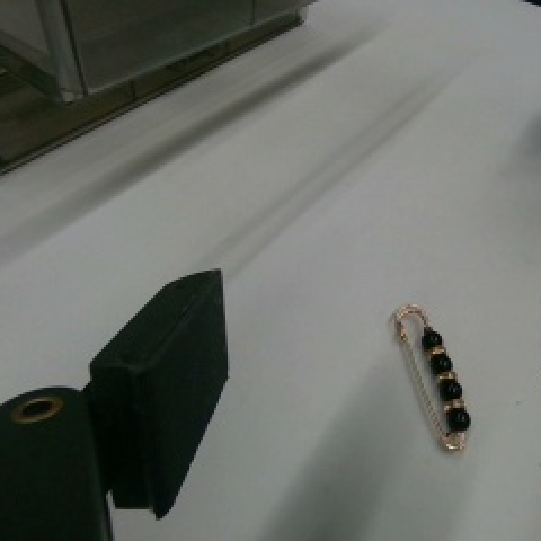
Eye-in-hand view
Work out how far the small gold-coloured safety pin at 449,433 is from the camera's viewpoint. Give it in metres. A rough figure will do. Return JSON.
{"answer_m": 0.16}
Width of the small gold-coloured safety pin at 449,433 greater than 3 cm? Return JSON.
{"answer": false}
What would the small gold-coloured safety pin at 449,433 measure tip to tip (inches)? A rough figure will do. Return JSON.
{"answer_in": 2}
